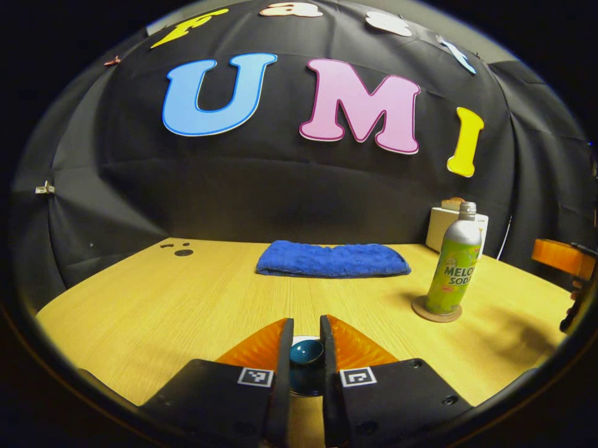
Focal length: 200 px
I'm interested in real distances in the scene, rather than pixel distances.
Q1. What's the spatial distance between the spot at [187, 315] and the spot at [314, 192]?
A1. about 44.6cm

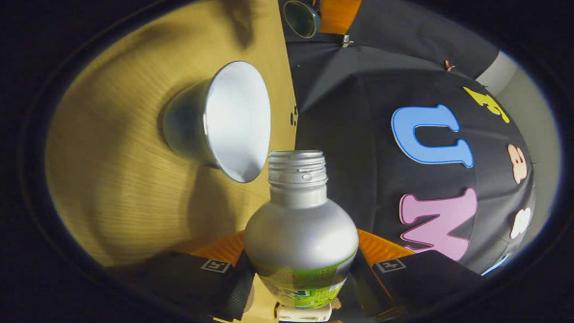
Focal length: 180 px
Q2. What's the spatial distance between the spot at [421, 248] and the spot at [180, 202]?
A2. about 56.2cm

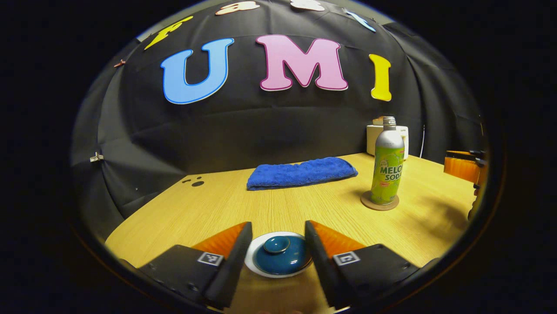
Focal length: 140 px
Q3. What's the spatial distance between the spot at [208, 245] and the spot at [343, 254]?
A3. about 10.4cm

